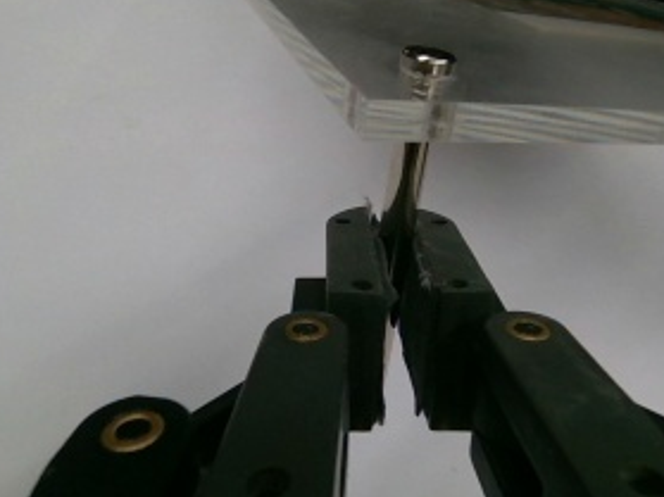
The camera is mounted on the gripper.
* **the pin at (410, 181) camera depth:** 93 mm.
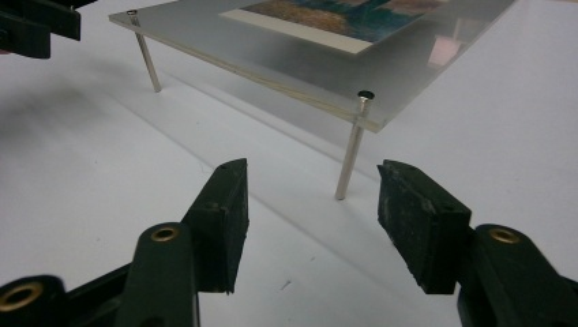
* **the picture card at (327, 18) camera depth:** 232 mm.
